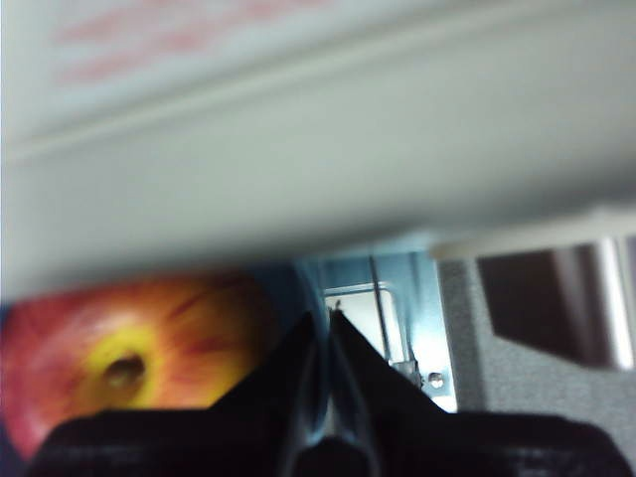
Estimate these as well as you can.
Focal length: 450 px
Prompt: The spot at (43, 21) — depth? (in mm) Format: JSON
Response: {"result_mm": 181}

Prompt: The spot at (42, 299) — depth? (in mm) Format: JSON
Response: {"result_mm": 136}

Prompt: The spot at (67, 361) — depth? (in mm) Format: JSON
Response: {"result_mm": 131}

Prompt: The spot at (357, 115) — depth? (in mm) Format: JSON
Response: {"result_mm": 142}

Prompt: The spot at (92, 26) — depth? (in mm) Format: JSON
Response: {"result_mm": 175}

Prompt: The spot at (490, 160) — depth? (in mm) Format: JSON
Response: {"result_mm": 130}

